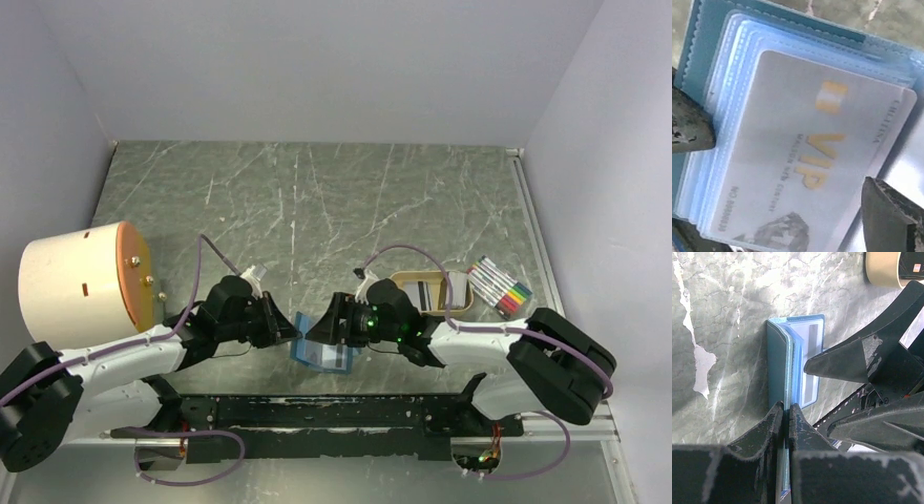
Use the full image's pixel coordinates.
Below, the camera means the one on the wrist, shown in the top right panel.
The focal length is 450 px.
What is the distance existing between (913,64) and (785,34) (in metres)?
0.047

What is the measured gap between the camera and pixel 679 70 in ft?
0.512

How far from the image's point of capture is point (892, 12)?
167 mm

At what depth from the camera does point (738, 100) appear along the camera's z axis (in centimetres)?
14.9

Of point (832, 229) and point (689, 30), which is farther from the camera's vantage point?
point (832, 229)

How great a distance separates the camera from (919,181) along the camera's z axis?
0.156 meters

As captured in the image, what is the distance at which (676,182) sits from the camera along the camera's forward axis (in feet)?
0.589

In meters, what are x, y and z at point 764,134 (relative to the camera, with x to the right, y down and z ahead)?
(-0.012, 0.003, 0.153)

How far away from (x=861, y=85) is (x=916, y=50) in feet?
0.102

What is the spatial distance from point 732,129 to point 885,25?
70mm

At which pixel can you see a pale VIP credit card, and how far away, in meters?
[801,154], 0.159 meters

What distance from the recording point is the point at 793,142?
0.155 meters

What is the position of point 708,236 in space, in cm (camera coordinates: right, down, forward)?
(-3.6, 4.4, 17.5)

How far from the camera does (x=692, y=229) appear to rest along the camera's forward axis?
322 millimetres

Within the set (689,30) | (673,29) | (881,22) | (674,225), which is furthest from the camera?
(674,225)

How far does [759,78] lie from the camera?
0.142m

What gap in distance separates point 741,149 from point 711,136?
0.013 metres

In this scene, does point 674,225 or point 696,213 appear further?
point 674,225
